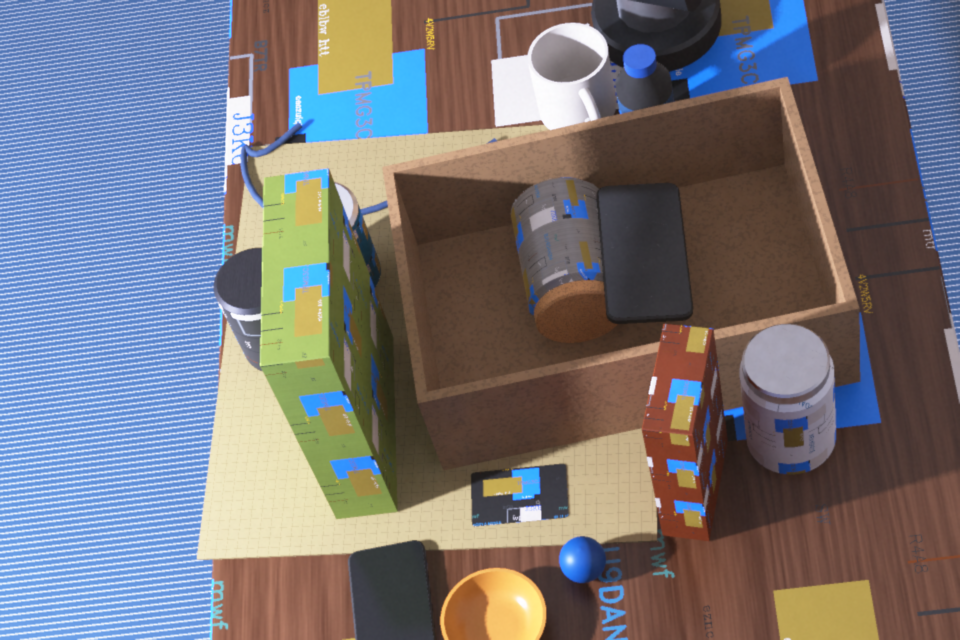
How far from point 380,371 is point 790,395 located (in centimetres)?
37.7

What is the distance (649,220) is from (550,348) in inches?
5.89

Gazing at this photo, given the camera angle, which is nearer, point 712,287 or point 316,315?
point 316,315

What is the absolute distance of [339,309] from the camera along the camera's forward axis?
1.595 metres

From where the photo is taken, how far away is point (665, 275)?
1.740m

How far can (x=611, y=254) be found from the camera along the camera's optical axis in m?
1.758

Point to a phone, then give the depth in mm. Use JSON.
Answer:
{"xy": [644, 253], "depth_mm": 1757}

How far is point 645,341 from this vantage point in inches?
70.77

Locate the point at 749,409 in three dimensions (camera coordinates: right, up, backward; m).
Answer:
(0.226, -0.075, -1.642)

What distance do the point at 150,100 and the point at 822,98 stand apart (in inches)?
54.39

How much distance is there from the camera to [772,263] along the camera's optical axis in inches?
71.67

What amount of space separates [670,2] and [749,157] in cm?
17.1

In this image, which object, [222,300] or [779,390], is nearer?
[779,390]

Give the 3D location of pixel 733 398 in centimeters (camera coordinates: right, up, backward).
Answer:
(22.4, -6.9, -173.3)

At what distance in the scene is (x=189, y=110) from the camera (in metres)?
2.986

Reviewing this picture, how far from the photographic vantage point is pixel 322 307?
1555mm

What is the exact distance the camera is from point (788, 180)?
1.868 meters

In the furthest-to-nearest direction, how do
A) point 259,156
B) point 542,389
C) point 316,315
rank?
1. point 259,156
2. point 542,389
3. point 316,315
